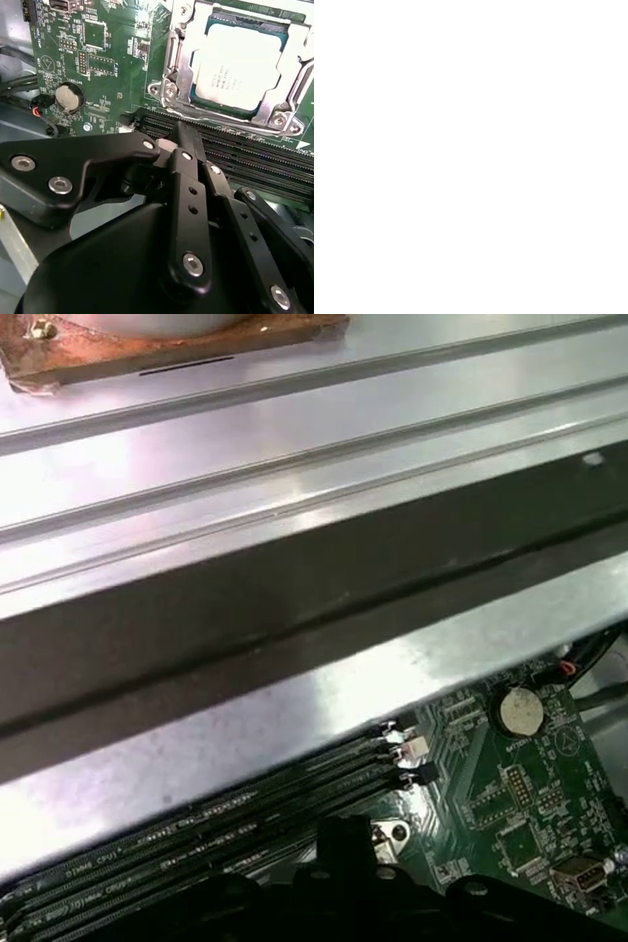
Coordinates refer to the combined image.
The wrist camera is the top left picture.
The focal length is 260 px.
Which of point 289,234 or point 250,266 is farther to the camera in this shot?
point 289,234

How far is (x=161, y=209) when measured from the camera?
0.090 metres

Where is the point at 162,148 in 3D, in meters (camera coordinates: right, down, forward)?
(0.003, -0.004, 0.127)

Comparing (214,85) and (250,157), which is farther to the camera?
(250,157)

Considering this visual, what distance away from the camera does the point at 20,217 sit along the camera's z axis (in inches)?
2.82

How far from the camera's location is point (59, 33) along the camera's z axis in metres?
0.178

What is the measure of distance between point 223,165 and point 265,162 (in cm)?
2.9

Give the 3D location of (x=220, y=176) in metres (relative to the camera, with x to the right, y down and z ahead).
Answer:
(0.031, 0.010, 0.125)

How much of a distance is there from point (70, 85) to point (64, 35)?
0.035 metres

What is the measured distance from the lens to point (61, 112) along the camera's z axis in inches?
8.55

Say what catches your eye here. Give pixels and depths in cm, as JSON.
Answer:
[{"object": "cpu", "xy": [238, 69], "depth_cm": 14.4}, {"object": "green motherboard", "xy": [100, 53], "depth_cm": 17.6}]

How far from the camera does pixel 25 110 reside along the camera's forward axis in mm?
251

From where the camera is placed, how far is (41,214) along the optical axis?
0.228 ft

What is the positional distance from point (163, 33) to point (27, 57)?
0.417ft

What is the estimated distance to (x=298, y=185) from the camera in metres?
0.179

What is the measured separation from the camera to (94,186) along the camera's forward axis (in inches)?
3.89

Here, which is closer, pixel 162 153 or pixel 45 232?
pixel 45 232
